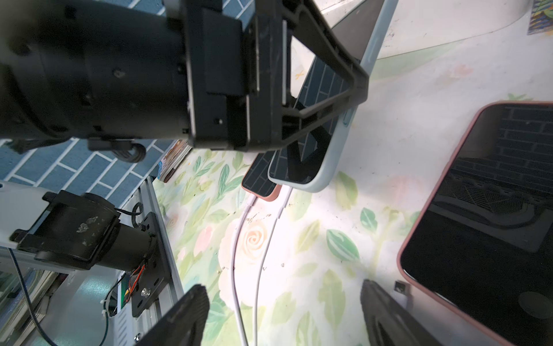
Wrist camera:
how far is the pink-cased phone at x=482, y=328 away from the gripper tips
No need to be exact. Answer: Roughly 114 millimeters.
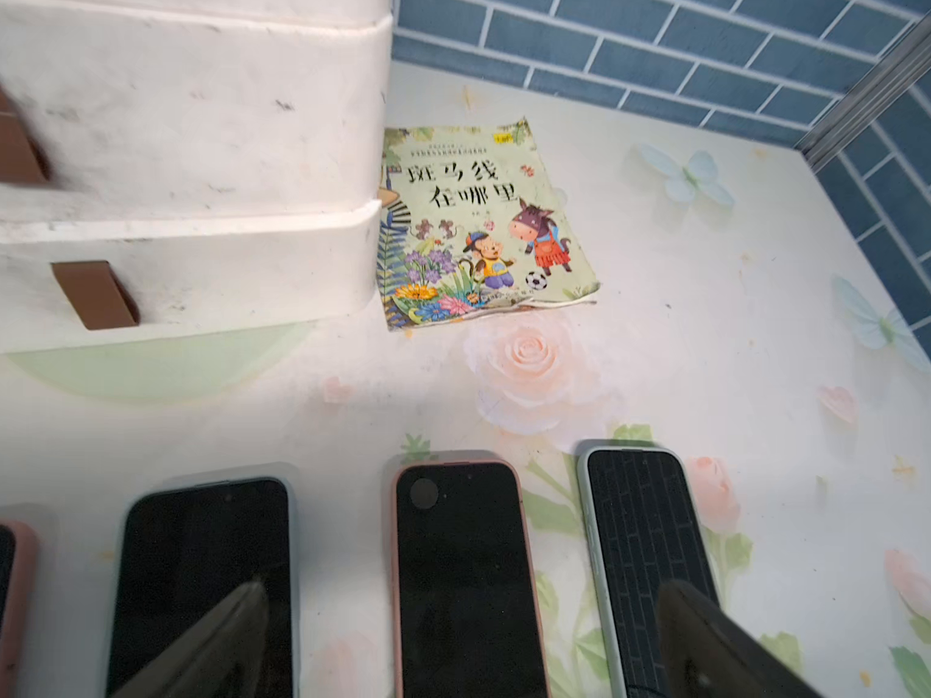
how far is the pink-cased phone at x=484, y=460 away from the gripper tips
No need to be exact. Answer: Roughly 144 millimeters.
